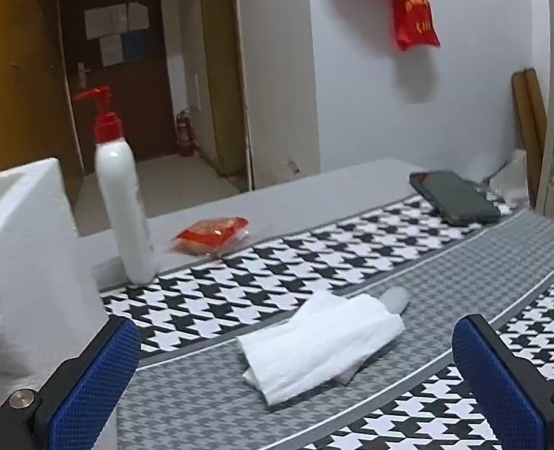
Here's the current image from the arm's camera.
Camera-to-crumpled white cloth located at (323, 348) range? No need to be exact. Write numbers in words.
Twenty-five centimetres
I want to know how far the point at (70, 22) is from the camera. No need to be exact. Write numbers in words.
Two hundred eighty-six centimetres
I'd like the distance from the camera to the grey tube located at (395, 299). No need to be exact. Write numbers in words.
Thirty centimetres
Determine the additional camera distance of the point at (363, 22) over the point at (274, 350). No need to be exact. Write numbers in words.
One hundred six centimetres
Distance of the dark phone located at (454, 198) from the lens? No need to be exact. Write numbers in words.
Forty-six centimetres
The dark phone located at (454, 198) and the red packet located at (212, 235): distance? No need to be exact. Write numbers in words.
Thirty-one centimetres
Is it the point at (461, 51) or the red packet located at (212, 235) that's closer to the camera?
The red packet located at (212, 235)
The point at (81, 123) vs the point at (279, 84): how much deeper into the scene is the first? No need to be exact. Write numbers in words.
One hundred sixty-seven centimetres
